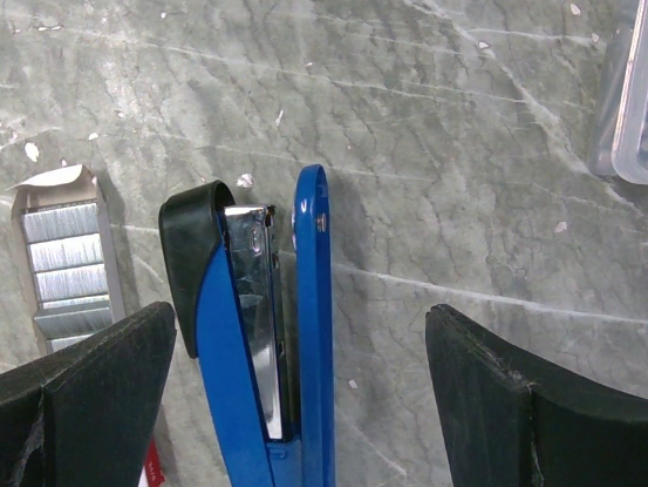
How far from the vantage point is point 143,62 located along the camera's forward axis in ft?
0.696

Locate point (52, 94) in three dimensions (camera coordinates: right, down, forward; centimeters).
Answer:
(-11.7, -6.4, 21.6)

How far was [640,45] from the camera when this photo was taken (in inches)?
6.42

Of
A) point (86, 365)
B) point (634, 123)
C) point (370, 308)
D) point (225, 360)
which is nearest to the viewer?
point (86, 365)

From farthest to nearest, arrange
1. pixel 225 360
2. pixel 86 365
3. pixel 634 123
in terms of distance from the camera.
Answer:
1. pixel 225 360
2. pixel 634 123
3. pixel 86 365

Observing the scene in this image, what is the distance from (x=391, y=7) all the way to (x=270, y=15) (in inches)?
1.93

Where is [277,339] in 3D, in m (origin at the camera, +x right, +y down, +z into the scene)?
(-0.018, 0.037, 0.193)

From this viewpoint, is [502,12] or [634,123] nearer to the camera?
[634,123]

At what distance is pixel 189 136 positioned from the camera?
0.702 ft

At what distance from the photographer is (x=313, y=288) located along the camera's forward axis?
179mm

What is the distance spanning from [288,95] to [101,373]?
14.3cm

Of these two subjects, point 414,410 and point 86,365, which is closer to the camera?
point 86,365

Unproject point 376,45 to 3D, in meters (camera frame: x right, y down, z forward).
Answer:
(0.021, -0.079, 0.205)

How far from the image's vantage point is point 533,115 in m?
0.204

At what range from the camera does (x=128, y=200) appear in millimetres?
218

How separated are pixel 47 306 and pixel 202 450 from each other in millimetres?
92

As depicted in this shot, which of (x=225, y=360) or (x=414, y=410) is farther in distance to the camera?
(x=414, y=410)

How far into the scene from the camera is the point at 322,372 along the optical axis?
18.8cm

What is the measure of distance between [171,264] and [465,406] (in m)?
0.123

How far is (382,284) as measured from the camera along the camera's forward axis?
0.214 meters

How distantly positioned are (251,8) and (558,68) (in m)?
0.125

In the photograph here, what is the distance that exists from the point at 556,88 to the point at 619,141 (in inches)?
1.75

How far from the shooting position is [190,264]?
190mm
